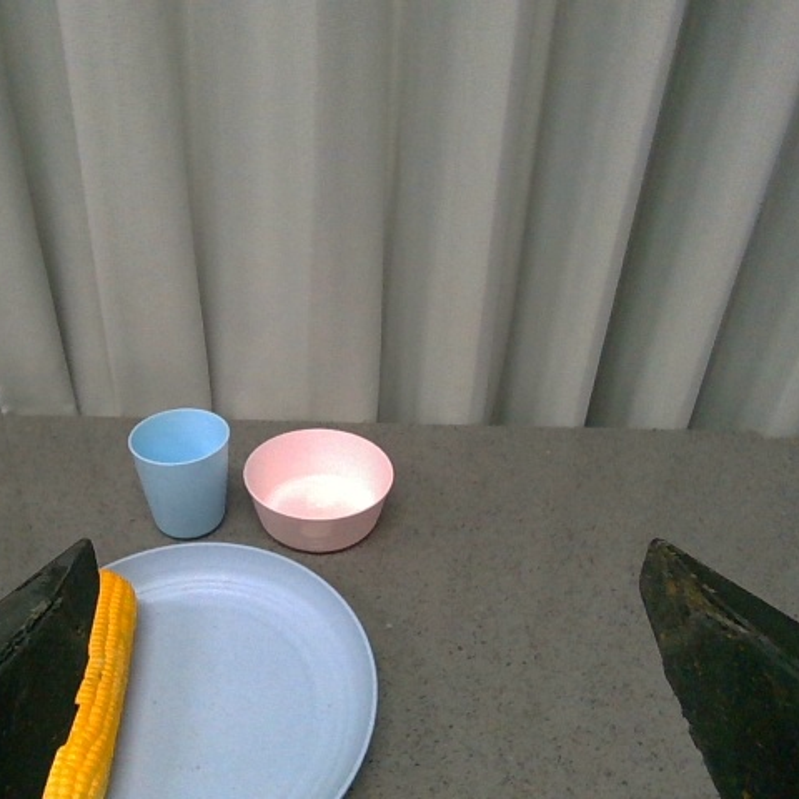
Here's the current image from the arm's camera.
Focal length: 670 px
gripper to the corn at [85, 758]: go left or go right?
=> Looks like left.
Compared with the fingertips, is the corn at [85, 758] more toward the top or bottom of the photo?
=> The corn at [85, 758] is closer to the bottom edge than the fingertips.
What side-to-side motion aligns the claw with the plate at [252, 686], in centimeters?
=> Estimate: 3.9 centimeters to the left.
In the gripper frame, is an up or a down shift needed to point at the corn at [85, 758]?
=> Go down.
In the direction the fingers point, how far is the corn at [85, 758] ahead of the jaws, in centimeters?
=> Estimated 12.0 centimeters.
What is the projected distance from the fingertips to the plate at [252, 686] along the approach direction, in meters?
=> 0.191 meters forward.
